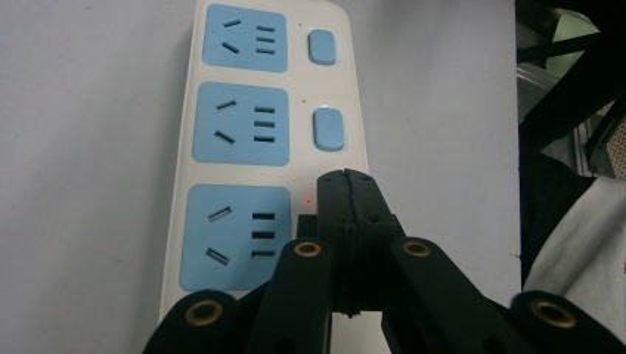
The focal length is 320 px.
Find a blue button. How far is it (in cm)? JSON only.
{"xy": [329, 134], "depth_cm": 12.5}
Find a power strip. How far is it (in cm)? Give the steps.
Position in the image: (272, 126)
Endpoints: (179, 151), (333, 169)
Apparent size = √((333 - 179)² + (169 - 151)²) = 155 px
True size ≈ 5.6 cm
Depth = focal length × true size / apparent size = 320 × 5.6 / 155 = 11.6 cm
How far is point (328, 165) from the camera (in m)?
0.12
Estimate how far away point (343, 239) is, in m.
0.08
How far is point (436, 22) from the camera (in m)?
0.21
